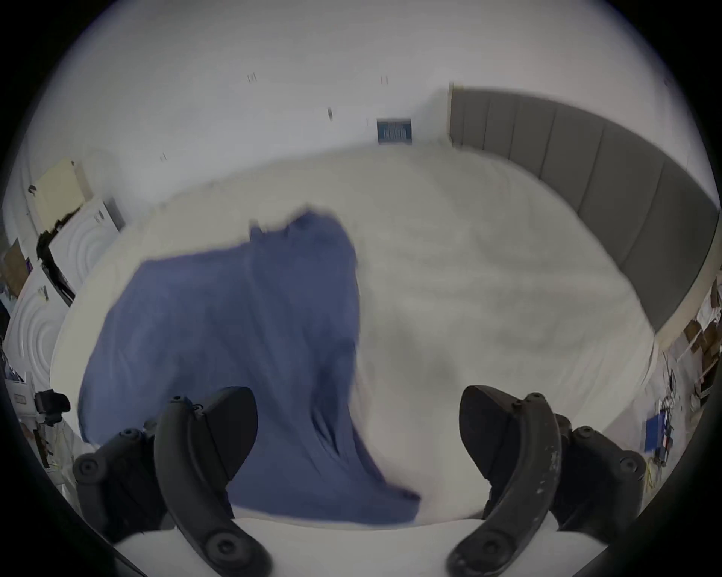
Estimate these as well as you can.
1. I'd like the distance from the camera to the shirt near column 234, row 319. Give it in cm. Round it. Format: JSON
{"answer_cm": 26}
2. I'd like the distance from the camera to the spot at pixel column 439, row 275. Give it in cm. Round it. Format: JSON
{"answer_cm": 28}
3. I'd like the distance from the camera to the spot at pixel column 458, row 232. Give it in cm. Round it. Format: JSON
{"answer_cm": 33}
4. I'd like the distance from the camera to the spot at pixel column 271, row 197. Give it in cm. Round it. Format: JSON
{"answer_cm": 51}
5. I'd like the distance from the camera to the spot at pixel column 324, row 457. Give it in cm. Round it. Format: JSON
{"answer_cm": 15}
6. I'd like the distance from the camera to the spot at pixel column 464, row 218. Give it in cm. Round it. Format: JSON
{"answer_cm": 36}
